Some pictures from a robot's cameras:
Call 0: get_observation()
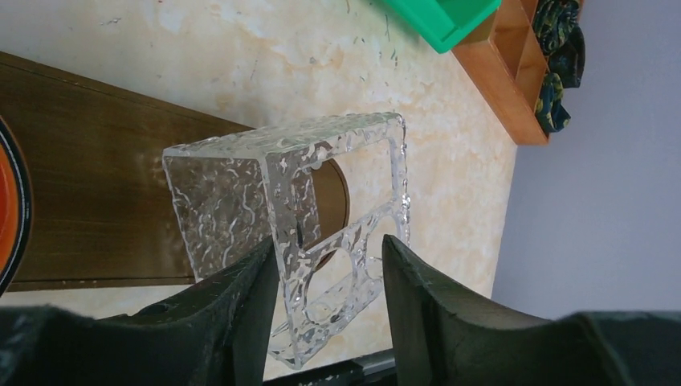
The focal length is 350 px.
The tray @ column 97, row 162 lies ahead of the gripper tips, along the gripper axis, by 4.1 cm.
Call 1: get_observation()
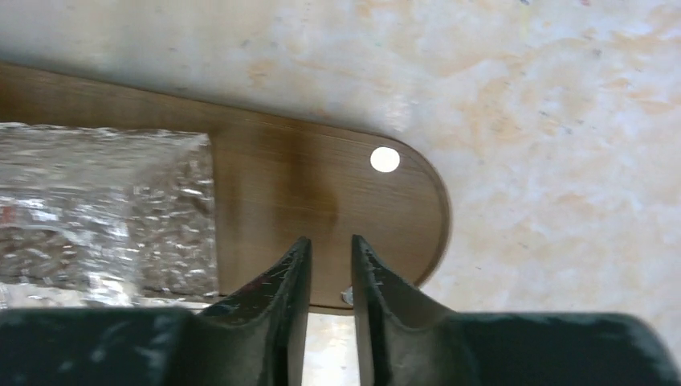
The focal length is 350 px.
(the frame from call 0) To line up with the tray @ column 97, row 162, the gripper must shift left.
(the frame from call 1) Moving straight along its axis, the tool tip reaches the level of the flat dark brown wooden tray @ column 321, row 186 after 3.2 cm.
